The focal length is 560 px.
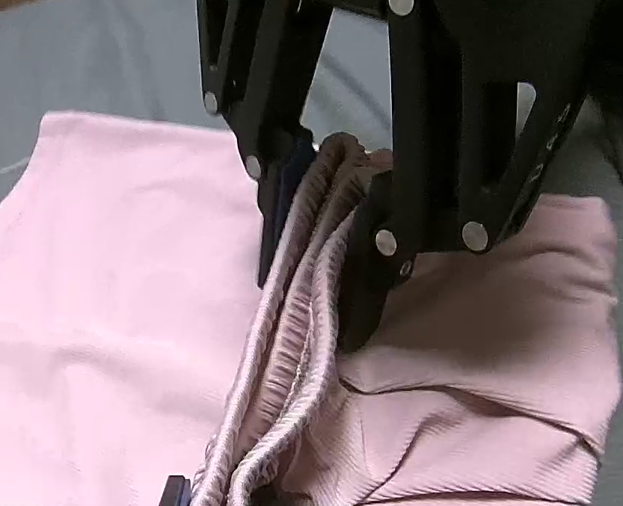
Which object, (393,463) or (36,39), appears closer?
(393,463)

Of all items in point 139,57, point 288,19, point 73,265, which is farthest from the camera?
point 139,57

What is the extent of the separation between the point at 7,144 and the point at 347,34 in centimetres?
26.3

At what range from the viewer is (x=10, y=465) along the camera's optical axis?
0.661 ft

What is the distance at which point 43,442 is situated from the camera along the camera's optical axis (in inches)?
8.15

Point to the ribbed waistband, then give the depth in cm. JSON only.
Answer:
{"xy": [283, 353], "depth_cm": 15.5}

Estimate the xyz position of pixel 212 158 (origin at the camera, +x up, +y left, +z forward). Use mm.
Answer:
(53, 53, 300)

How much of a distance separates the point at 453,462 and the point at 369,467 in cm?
2.8

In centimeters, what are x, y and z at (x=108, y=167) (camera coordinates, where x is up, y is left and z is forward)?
(5.4, 11.7, 31.4)

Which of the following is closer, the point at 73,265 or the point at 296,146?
the point at 296,146

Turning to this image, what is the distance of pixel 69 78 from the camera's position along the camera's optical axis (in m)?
0.415

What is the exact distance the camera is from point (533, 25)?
0.115 meters

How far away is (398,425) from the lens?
0.581 feet

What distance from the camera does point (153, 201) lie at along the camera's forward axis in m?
0.289

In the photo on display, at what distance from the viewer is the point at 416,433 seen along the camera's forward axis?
176mm

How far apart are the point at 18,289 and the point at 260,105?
17.6 centimetres

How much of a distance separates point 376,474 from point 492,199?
3.65 inches

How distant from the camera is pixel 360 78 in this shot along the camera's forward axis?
34.7 cm
